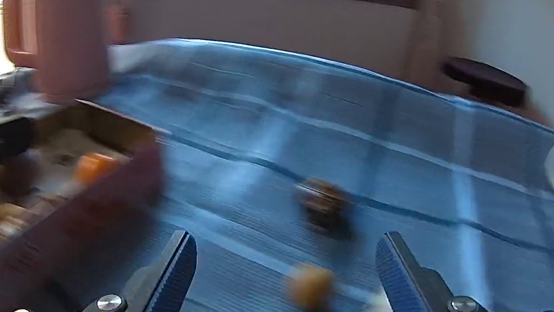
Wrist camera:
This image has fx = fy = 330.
teleop here, will the dark snack at [323, 202] fit between the pads at 3 cm open? Nope.
What distance is the dark snack at [323, 202] from the camera at? 24.5 cm.
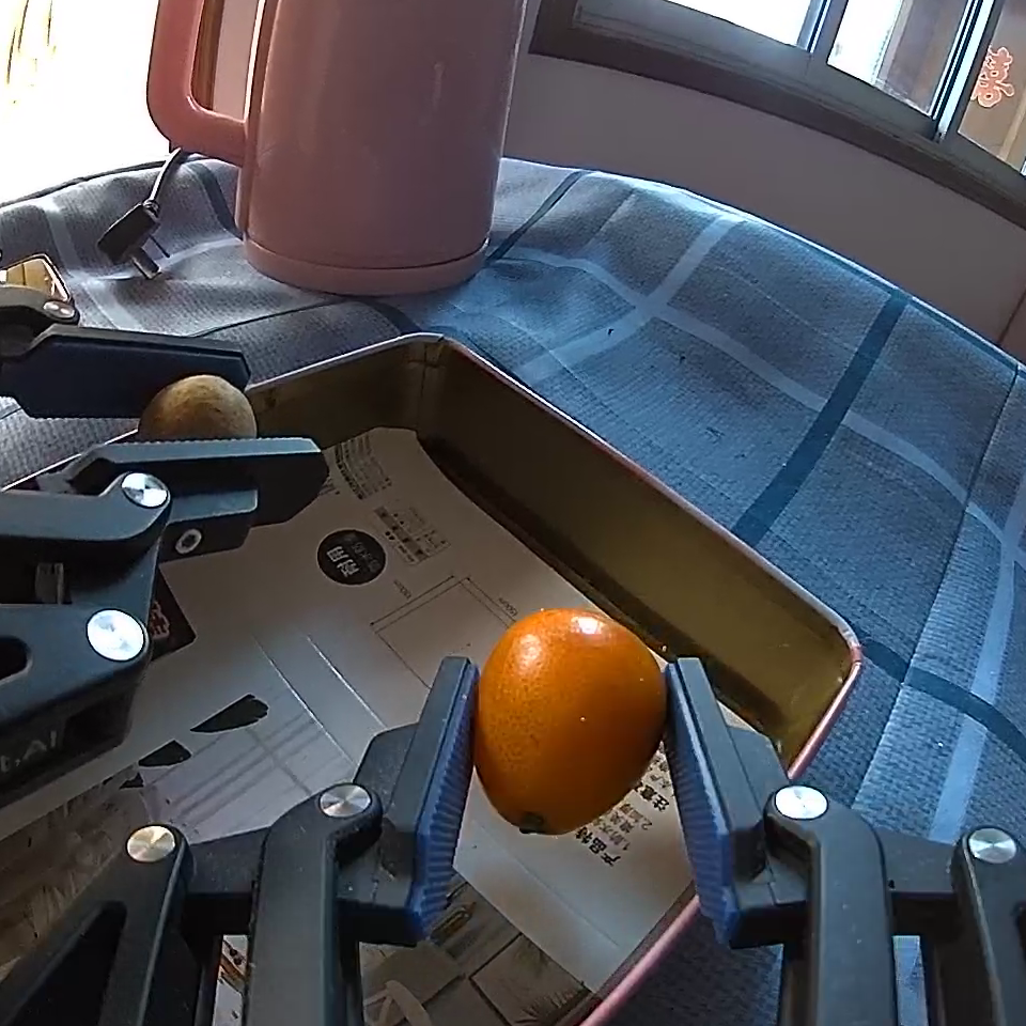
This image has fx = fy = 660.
teleop here, will the orange at [572, 694] fit between the pads at 1.6 cm open? Nope.
What distance is the pink jug from the camera at? 25.7 cm.
